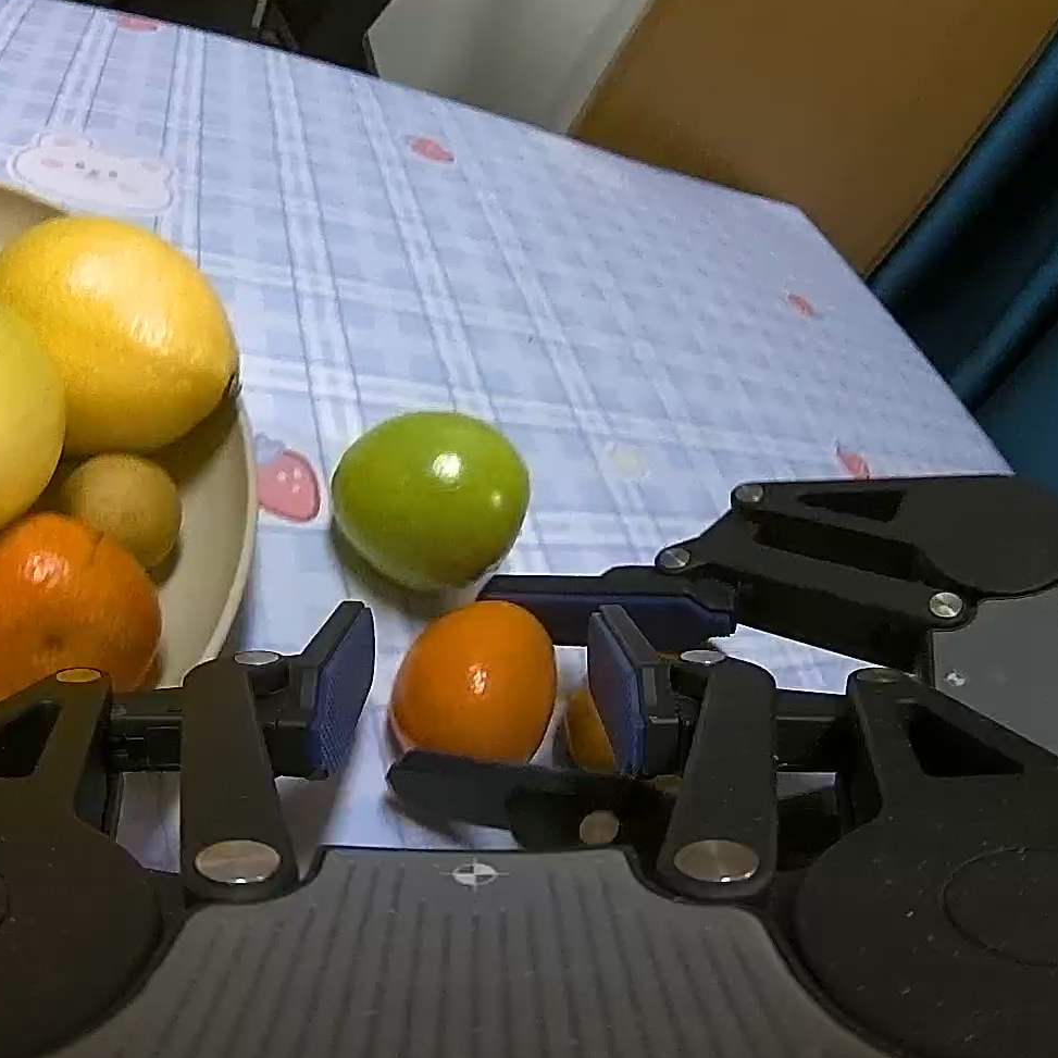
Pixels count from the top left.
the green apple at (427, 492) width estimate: 0.04 metres.
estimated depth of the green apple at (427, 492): 0.18 metres.
